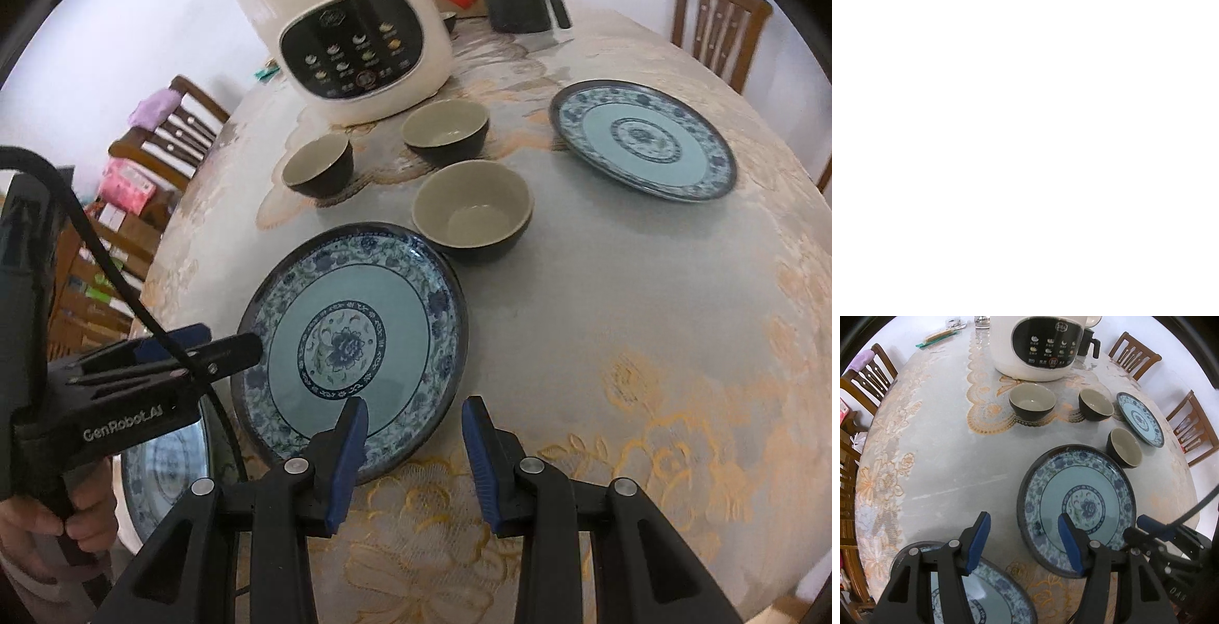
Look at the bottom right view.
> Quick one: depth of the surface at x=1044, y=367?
17.3 centimeters.
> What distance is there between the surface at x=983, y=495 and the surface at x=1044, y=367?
20.3 centimeters.
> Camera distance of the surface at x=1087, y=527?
14.1 centimeters.
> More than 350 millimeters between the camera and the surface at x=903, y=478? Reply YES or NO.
NO.
